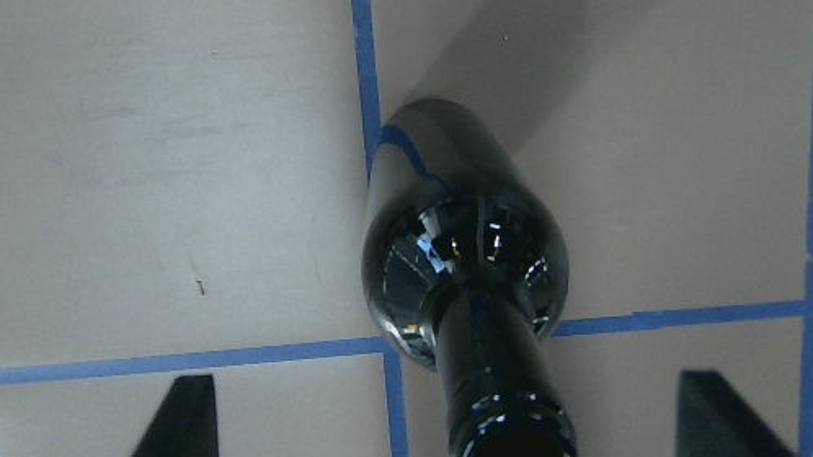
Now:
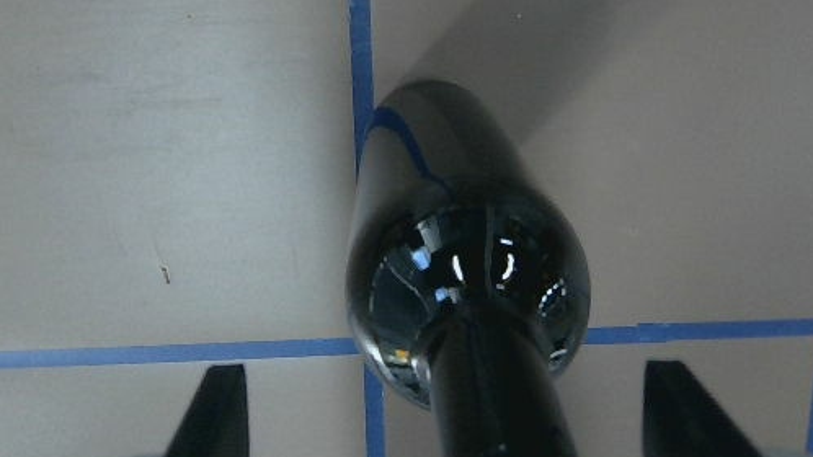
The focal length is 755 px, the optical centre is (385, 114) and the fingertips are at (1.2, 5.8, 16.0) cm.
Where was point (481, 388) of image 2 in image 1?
[471, 332]
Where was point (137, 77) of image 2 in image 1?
[169, 109]
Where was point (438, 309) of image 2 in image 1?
[437, 279]
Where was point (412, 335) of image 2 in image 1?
[418, 306]
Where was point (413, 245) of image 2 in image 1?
[417, 233]
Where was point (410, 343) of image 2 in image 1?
[417, 313]
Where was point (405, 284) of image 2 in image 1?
[412, 268]
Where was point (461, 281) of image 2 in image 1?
[457, 256]
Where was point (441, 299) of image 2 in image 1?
[439, 270]
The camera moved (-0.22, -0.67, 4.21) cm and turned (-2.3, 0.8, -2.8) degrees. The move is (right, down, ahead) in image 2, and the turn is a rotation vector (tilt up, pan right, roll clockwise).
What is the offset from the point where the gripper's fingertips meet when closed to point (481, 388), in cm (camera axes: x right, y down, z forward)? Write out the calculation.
In image 1: (471, 332)
Lens distortion: small
Corrected for the turn = (471, 332) rotated by (2.3, -0.8, 2.8) degrees = (450, 303)
Parallax in y = 303 - 388 = -85 px
Pixels from centre = 303 - 114 = 189 px
Depth = (focal length · move down - pixels from centre · move ahead) / parallax = (755 · (-0.67) - 189 · 4.21) / (-85) = (-505.85 - 795.69) / (-85) = -1301.54 / (-85) = 15.3 cm
Right of the camera = (x - centre x) · depth / focal length = (481 - 385) · 15.3 / 755 = 1.9 cm
Down from the camera = (y - centre y) · depth / focal length = (388 - 114) · 15.3 / 755 = 5.6 cm
From the fingertips = (right, down, depth) - fingertips = (1.9, 5.6, 15.3) - (1.2, 5.8, 16.0) = (0.7, -0.2, -0.7) cm
Would closing now pinch that exact spot? yes
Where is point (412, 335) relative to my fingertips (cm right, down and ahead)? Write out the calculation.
In image 1: (418, 306)
Lens distortion: small
Corrected for the turn = (418, 306) rotated by (2.3, -0.8, 2.8) degrees = (399, 275)
Parallax in y = 275 - 335 = -60 px
Pixels from centre = 275 - 114 = 161 px
Depth = (focal length · move down - pixels from centre · move ahead) / parallax = (755 · (-0.67) - 161 · 4.21) / (-60) = (-505.85 - 677.81) / (-60) = -1183.66 / (-60) = 19.7 cm
Right of the camera = (x - centre x) · depth / focal length = (412 - 385) · 19.7 / 755 = 0.7 cm
Down from the camera = (y - centre y) · depth / focal length = (335 - 114) · 19.7 / 755 = 5.8 cm
From the fingertips = (right, down, depth) - fingertips = (0.7, 5.8, 19.7) - (1.2, 5.8, 16.0) = (-0.5, 0.0, 3.7) cm
Would closing now pinch that exact spot? no
